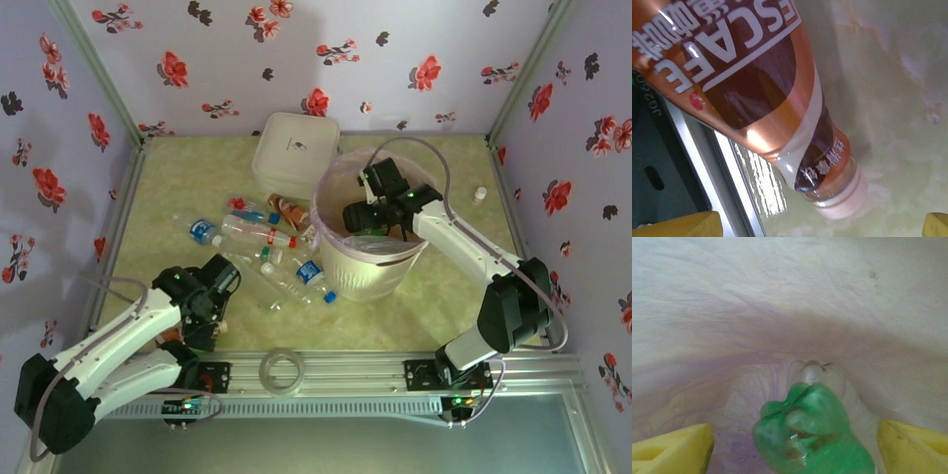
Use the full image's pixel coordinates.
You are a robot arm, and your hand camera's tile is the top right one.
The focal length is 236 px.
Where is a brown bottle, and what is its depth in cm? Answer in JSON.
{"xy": [748, 71], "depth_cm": 6.5}
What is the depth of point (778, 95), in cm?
7.1
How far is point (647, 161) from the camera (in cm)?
12.5
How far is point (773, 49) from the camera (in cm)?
6.5
